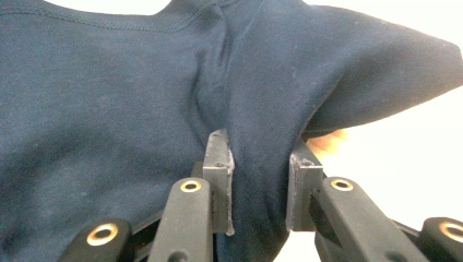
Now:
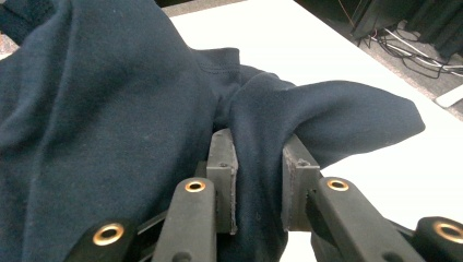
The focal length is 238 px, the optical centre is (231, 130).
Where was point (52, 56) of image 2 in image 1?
out of view
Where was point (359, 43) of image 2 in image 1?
out of view
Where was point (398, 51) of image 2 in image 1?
out of view
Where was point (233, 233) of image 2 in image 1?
moved
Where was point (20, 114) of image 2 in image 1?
out of view
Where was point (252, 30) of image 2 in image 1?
out of view
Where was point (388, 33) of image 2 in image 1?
out of view
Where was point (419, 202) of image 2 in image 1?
out of view
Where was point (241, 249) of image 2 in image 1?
moved
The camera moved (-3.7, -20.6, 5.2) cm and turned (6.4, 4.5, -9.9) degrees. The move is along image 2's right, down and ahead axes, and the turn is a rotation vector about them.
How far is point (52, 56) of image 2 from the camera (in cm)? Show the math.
In image 1: out of view, so can't triangulate
Estimated depth: about 7.1 cm
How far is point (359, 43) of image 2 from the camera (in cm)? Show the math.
In image 1: out of view, so can't triangulate
Estimated depth: about 157.4 cm
